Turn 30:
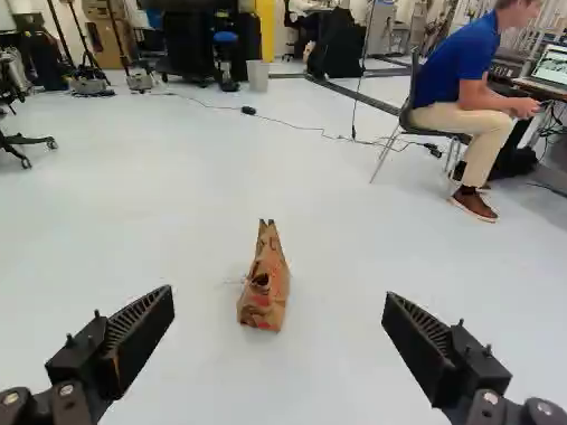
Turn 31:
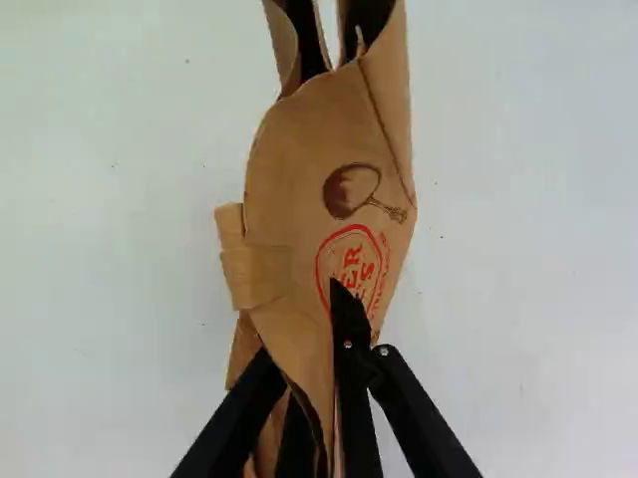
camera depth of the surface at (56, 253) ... 0.55 m.
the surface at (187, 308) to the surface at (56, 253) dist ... 0.35 m.
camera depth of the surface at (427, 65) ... 0.57 m.
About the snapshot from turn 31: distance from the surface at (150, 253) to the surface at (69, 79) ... 0.49 m.
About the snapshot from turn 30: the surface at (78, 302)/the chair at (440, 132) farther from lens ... The chair at (440, 132).
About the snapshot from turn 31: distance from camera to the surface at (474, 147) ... 0.56 m.
